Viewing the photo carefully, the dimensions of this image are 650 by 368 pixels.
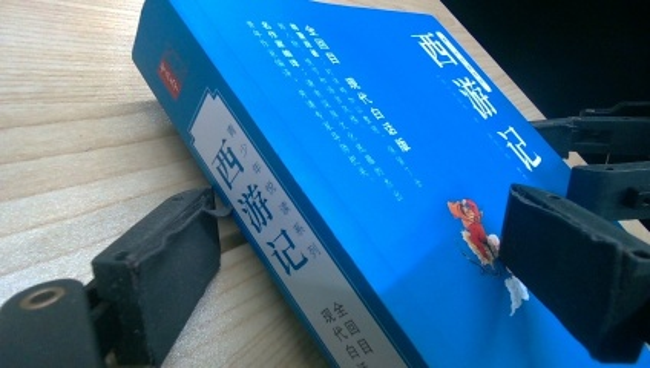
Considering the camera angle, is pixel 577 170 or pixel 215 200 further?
pixel 577 170

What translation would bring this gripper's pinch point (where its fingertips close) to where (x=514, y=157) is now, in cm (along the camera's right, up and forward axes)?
(7.6, 2.0, 3.7)

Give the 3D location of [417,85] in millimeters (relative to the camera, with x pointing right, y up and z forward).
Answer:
(38, 41, 136)

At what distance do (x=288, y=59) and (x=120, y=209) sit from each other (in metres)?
0.065

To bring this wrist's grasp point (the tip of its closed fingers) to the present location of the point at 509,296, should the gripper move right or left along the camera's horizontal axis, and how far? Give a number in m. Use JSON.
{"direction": "right", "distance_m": 0.037}

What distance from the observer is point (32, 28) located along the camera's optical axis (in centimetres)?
11.0

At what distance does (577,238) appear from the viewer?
65 millimetres

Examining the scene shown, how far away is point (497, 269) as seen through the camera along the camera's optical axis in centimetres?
8.7

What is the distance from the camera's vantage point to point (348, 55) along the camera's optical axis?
111mm

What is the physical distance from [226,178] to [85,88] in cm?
6.8

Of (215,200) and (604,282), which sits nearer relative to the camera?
(604,282)

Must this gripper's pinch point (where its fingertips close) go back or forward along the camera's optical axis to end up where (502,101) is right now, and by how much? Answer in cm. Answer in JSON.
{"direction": "forward", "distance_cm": 7.0}

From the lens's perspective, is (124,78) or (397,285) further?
(124,78)

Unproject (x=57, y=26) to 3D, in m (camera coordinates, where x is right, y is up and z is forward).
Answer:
(-0.093, 0.055, 0.114)

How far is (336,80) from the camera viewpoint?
104mm

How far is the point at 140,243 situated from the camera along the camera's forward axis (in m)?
0.061

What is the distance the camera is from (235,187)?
3.22 inches

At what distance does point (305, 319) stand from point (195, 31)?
75mm

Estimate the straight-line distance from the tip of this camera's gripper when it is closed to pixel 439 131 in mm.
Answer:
44

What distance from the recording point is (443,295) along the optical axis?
2.82 inches

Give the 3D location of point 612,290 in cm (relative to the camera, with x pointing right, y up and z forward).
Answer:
(5.0, -1.8, 5.7)

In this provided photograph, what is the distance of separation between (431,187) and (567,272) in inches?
1.59

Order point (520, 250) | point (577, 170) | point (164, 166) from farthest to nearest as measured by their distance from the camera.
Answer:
point (577, 170) → point (164, 166) → point (520, 250)

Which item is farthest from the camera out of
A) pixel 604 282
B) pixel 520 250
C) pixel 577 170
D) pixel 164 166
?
pixel 577 170

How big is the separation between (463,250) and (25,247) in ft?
0.348

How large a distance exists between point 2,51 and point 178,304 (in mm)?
99

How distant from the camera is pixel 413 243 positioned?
0.246ft
